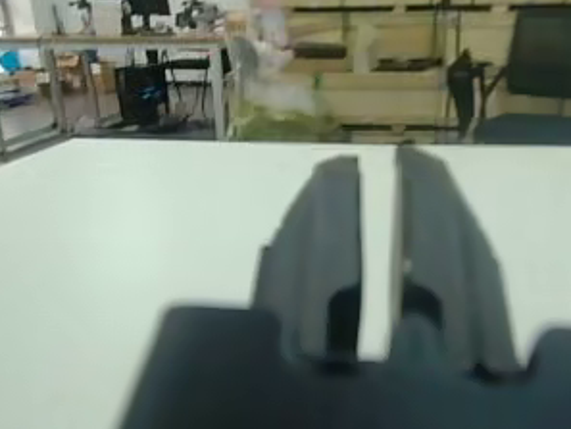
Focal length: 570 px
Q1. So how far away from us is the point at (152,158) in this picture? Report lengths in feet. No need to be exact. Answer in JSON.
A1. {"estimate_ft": 2}

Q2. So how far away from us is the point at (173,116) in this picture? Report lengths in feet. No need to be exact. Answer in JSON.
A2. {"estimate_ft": 13}

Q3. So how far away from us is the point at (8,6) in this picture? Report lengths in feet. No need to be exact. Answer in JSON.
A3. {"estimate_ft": 15}

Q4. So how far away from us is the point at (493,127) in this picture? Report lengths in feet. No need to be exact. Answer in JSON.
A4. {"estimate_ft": 8}

